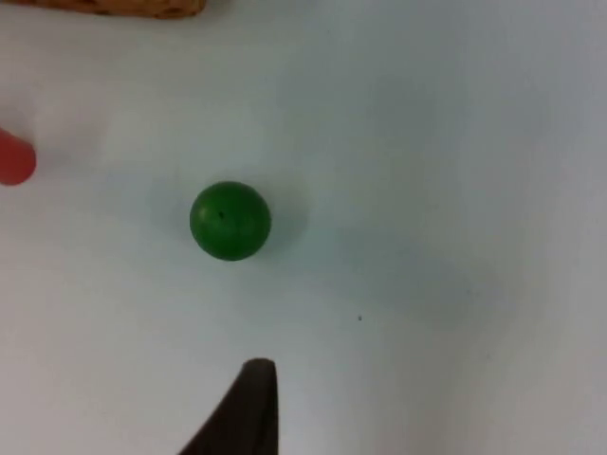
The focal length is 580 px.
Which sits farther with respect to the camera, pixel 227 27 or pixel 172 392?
pixel 227 27

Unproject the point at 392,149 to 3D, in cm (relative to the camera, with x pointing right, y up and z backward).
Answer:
(5.4, 5.8, -35.1)

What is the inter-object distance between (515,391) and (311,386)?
0.375 feet

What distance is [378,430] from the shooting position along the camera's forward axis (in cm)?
32.5

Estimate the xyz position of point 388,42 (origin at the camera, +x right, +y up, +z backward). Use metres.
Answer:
(0.053, 0.126, -0.362)

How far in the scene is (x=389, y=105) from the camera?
35.5cm

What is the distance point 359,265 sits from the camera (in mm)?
340

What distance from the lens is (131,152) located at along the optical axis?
1.161 feet

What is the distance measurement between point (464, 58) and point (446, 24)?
0.025 m

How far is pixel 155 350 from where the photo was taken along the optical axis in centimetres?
33.5

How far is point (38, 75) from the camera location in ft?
1.191

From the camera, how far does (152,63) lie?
363mm

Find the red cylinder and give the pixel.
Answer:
(11, 159)

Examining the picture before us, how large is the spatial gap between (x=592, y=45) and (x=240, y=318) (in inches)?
10.70

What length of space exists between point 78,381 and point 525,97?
313 mm

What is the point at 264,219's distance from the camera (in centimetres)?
31.8

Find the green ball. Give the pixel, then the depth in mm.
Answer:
(229,221), 307 mm

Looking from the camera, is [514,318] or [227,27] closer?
[514,318]
